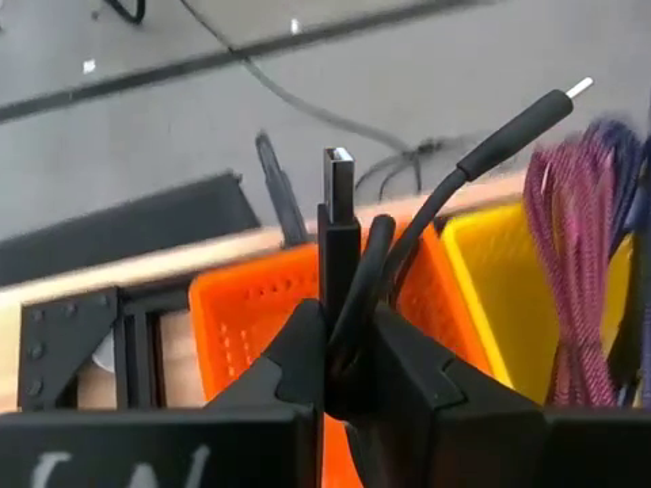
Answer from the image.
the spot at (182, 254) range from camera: 27.4 cm.
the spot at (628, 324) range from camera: 18.0 cm.
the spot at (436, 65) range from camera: 133.0 cm.
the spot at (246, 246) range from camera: 26.5 cm.
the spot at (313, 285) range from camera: 21.9 cm.
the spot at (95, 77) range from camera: 144.5 cm.
